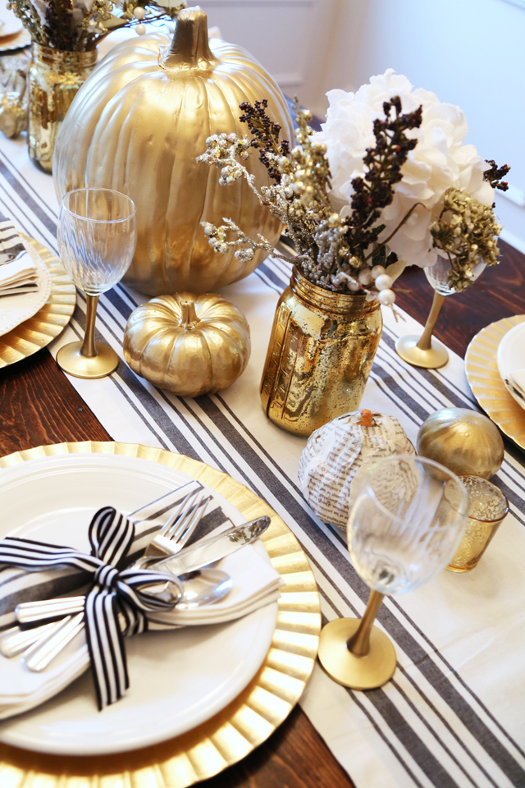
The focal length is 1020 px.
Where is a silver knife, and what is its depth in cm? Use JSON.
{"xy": [167, 562], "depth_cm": 71.3}
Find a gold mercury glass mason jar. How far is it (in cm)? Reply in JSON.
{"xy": [318, 355], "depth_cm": 86.7}
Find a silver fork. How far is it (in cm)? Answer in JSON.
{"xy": [154, 549], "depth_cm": 72.5}
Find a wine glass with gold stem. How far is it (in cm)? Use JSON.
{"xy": [393, 556], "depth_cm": 64.3}
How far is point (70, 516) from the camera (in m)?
0.754
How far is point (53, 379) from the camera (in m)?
0.929
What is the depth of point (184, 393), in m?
0.931
